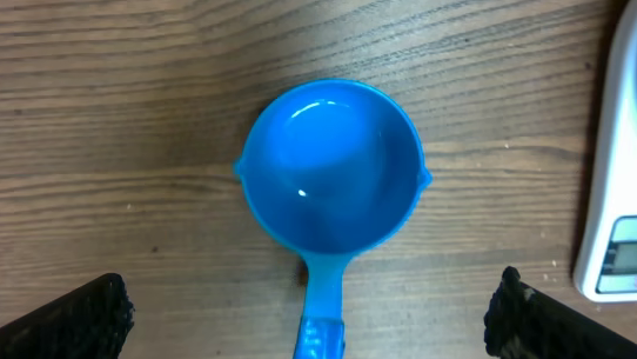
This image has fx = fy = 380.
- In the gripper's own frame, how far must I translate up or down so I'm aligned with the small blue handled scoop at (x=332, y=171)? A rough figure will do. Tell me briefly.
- It's 3 cm down.
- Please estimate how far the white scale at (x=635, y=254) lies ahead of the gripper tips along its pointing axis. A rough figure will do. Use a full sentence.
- The white scale at (x=635, y=254) lies ahead of the gripper tips, along the gripper axis, by 11 cm.
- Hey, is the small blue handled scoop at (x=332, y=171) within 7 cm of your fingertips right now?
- no
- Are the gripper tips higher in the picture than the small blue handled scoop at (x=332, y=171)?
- No.
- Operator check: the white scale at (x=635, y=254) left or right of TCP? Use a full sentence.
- The side of the gripper that the white scale at (x=635, y=254) is on is the right.
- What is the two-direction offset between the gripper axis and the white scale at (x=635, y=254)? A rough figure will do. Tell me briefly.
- Shift 19 cm right and 8 cm down.
